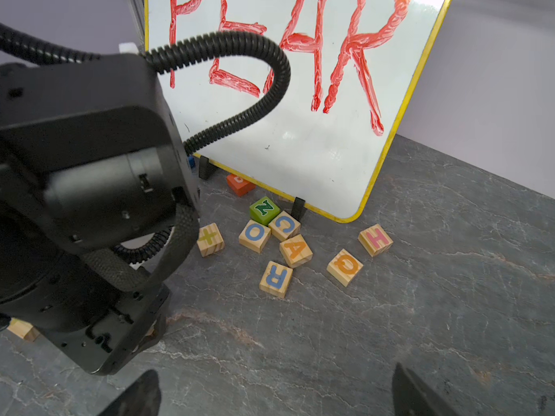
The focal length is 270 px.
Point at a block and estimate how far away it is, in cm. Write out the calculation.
Location: (295, 250)
Endpoints: (289, 238), (302, 264)
Apparent span = sqrt((302 - 289)**2 + (264 - 238)**2) = 29 px
Actual span ~ 3.4 cm
Distance from the camera = focal length * actual span / apparent span = 270 * 3.4 / 29 = 31.7 cm
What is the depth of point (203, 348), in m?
0.275
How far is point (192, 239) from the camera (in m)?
0.117
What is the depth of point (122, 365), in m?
0.179
